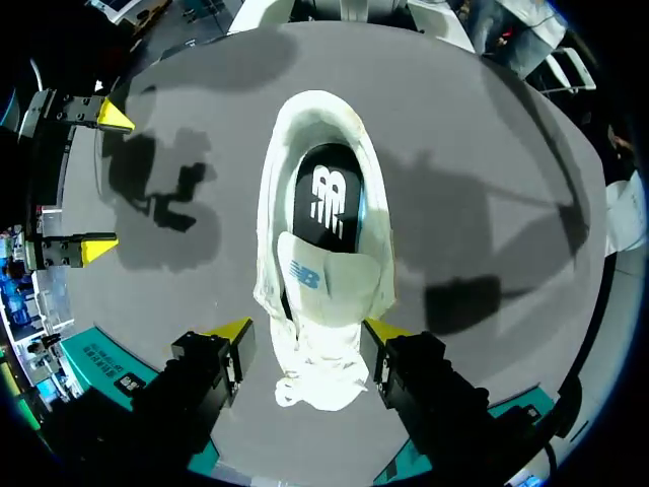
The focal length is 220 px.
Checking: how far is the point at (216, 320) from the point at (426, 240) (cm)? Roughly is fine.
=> 27 centimetres
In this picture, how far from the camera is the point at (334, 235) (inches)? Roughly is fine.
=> 7 inches
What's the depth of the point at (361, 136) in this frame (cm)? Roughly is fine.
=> 11 centimetres
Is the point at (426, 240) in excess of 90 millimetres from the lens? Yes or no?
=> yes
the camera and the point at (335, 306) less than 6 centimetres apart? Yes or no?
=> no
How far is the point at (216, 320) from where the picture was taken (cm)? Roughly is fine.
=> 24 centimetres
